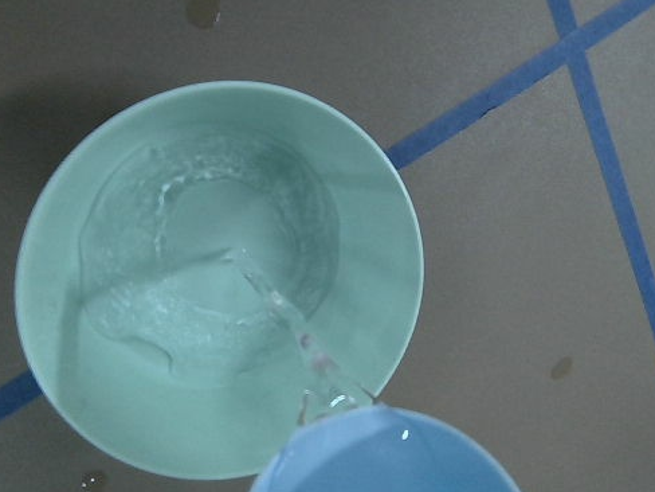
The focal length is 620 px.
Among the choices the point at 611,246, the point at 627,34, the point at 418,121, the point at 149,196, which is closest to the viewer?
the point at 149,196

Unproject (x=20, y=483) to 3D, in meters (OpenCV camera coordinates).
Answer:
(-0.106, 0.082, 0.212)

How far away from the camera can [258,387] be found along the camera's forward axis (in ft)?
0.713

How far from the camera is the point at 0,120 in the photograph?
0.618 ft

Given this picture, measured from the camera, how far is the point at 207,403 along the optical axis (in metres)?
0.211

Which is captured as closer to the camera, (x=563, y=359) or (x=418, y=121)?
(x=418, y=121)

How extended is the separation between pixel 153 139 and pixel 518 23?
0.148m

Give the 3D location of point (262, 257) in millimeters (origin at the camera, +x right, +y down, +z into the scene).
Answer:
(-23, 4, 221)

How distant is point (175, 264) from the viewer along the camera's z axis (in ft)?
0.692

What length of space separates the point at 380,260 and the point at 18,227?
0.384ft

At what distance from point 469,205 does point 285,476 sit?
14.5 cm

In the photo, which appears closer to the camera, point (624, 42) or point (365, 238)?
point (365, 238)

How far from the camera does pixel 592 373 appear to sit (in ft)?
0.977

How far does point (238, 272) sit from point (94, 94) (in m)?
0.074

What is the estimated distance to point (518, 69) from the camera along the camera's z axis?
248 mm

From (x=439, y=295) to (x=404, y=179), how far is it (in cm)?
5.2

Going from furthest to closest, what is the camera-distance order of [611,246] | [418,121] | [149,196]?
1. [611,246]
2. [418,121]
3. [149,196]

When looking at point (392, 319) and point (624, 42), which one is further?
point (624, 42)

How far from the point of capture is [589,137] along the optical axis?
26.7cm

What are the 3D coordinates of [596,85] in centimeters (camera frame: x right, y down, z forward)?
(11.3, -6.7, 26.3)

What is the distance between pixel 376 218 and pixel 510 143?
8.3cm

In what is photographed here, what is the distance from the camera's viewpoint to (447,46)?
23.5 centimetres

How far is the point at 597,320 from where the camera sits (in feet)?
0.956
